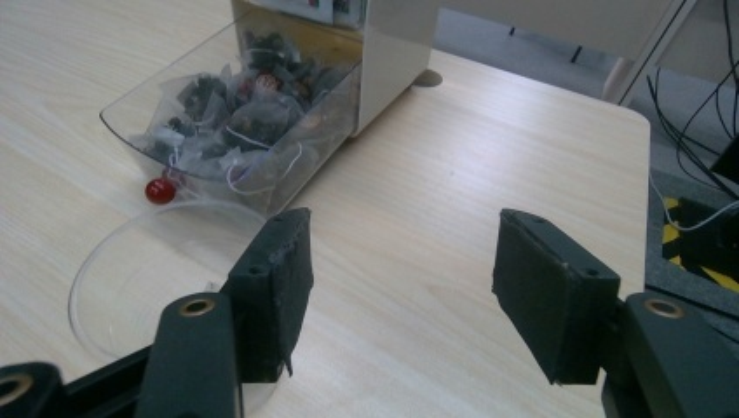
the spot at column 326, row 44 distance from lens (mm):
286
farther object (the small red knob @ column 159, row 190 | the spot at column 617, row 316):
small red knob @ column 159, row 190
the spot at column 522, row 300 vs the spot at column 122, row 323 farther:
spot at column 122, row 323
dist the spot at column 333, row 340 to the small red knob @ column 159, row 190 (mm):
144
the spot at column 332, row 91 distance from lens (mm):
261
camera-nearest of the spot at column 670, row 21 and the spot at column 333, row 340:
spot at column 333, row 340
Euclidean the spot at column 670, row 21–the spot at column 332, row 91 (mm):
1536
